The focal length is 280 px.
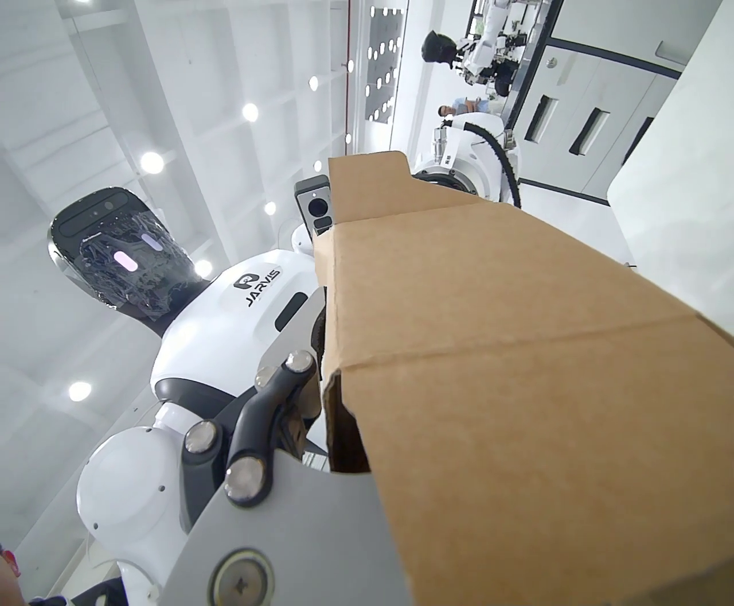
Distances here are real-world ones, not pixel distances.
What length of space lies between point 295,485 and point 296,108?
5.465 metres

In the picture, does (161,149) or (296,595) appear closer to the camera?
(296,595)

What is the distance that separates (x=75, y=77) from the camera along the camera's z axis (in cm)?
208.4

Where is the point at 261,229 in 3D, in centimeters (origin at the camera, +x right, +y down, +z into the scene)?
(-156.9, -98.6, 450.9)

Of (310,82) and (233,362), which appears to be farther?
(310,82)

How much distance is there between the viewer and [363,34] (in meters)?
5.081

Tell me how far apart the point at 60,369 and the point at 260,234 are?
2902 mm

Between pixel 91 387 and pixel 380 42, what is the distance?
23.249ft

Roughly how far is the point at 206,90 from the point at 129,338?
305.5 centimetres

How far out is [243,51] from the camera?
3.477 metres

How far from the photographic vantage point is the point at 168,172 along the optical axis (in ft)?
10.149

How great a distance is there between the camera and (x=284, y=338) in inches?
4.04

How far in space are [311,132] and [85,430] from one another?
17.281 ft

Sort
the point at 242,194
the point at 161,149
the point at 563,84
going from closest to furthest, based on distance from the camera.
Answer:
the point at 563,84, the point at 161,149, the point at 242,194

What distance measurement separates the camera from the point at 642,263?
1.260 ft

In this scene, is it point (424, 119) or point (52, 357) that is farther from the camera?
point (424, 119)

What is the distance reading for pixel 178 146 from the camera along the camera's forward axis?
296.2 centimetres

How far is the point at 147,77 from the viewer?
2594 millimetres

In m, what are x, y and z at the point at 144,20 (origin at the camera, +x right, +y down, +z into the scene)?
(-2.034, -2.587, 2.398)

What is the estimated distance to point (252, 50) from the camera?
3578 mm

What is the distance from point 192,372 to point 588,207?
2.388 metres

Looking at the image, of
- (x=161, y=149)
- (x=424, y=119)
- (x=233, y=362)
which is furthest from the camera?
(x=424, y=119)

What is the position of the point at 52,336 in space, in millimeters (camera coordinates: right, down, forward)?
(-2905, 440, 2478)
